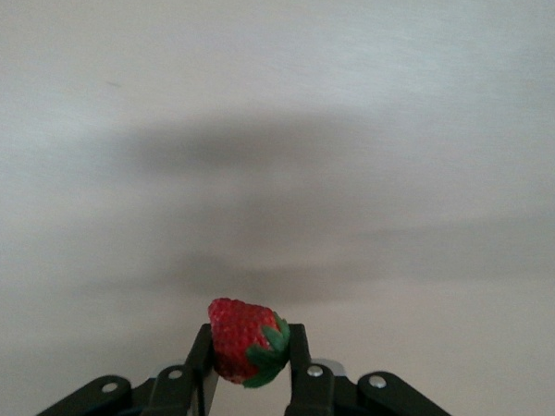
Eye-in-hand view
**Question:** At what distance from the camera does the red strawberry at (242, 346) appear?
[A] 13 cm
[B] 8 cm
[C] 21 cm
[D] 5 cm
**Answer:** A

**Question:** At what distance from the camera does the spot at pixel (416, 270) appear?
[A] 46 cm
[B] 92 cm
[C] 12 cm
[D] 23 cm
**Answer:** D

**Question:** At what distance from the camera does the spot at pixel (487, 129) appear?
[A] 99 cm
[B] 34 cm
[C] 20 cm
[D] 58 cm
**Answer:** C

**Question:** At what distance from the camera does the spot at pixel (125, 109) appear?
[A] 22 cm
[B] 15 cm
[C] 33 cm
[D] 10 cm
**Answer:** A

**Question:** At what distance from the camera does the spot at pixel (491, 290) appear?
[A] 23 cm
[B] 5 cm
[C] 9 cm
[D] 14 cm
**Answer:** A

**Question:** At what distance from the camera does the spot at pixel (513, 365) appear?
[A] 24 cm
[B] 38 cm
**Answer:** A

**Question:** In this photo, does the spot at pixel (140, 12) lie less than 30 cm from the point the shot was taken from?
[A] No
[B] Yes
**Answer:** B

